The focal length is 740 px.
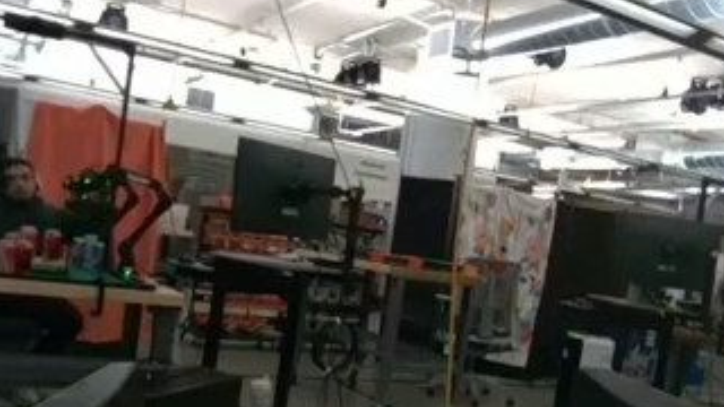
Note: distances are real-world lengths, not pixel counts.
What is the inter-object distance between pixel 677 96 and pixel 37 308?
469.4 cm

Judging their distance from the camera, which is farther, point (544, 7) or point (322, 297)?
point (544, 7)

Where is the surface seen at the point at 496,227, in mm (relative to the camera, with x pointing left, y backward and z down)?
(-747, -4243, 143)

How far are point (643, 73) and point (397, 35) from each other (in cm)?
180.1

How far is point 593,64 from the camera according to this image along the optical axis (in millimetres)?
5391

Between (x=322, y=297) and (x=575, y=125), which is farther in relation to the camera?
(x=575, y=125)

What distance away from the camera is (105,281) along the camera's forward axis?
6.213 feet

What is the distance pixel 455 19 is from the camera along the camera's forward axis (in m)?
4.830

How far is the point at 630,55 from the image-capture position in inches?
209.86

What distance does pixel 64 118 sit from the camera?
3.495 metres

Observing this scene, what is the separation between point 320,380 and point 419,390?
2.333ft

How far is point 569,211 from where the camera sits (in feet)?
13.001

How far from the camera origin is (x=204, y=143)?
15.174ft

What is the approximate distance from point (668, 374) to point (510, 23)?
2.282 meters

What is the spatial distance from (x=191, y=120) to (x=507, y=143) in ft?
7.489

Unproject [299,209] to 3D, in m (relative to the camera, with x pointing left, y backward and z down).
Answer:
(0.259, -2.969, 0.027)

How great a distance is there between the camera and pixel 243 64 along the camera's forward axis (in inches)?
190.66

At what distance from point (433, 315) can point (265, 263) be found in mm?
1232

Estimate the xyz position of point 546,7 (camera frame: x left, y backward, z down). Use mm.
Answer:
(-1083, -4610, -1156)

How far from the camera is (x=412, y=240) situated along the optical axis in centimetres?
383.3
